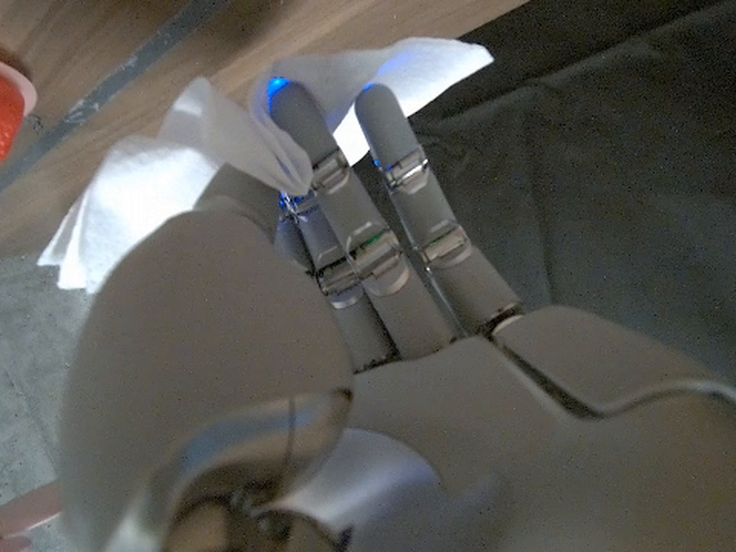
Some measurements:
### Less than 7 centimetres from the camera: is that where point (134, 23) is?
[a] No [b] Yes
[a] No

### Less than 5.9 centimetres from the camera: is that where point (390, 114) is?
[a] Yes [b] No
[b] No

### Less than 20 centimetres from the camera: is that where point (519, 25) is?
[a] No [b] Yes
[a] No

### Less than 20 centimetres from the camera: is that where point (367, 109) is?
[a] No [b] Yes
[b] Yes

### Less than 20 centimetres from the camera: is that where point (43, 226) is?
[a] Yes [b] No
[b] No

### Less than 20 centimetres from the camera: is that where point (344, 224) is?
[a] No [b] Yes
[b] Yes

